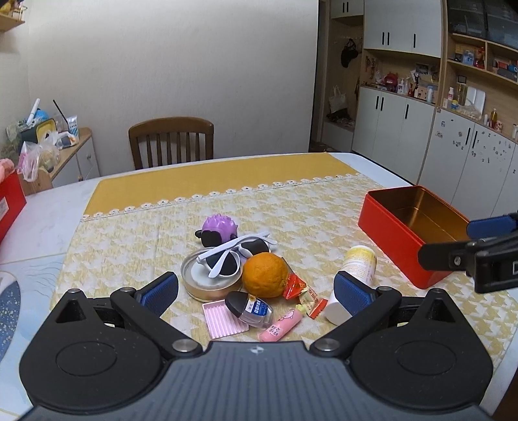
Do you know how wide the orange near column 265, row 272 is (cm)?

Around 5.0cm across.

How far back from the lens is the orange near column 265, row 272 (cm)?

25.4cm, roughly.

